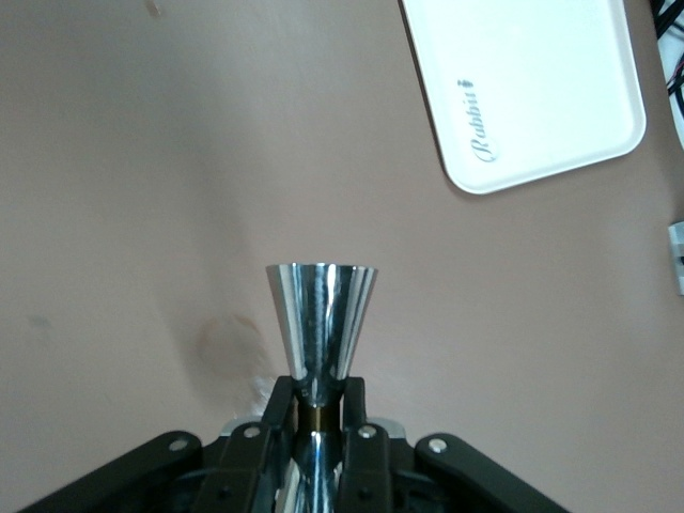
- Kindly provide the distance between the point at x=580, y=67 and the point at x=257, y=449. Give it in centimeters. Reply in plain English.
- Looks like 48.5 cm.
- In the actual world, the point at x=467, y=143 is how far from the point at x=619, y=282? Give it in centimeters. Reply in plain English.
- That's roughly 22.7 cm.
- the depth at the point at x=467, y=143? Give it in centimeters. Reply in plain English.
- Approximately 41.9 cm.
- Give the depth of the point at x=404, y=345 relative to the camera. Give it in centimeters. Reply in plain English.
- 42.9 cm.
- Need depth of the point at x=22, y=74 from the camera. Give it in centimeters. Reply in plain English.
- Estimated at 37.7 cm.
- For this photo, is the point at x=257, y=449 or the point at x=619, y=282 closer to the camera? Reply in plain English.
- Should be the point at x=257, y=449.
